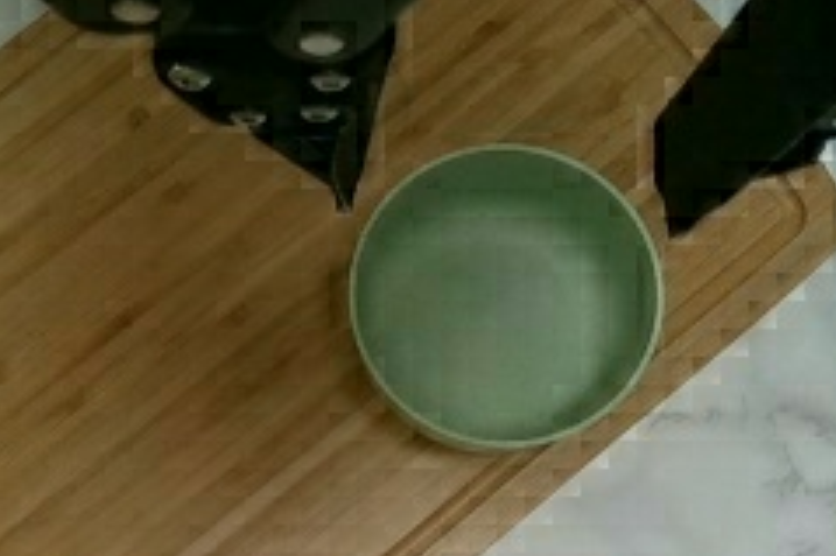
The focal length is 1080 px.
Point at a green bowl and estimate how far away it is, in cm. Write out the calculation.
Position in the image: (505, 295)
Edge pixels: (437, 159), (573, 431)
Apparent size = sqrt((573 - 437)**2 + (431 - 159)**2) = 304 px
True size ~ 11.6 cm
Depth = focal length * true size / apparent size = 1080 * 11.6 / 304 = 41.2 cm
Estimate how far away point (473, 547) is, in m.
0.439
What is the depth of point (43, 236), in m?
0.463
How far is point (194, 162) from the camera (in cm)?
46.5
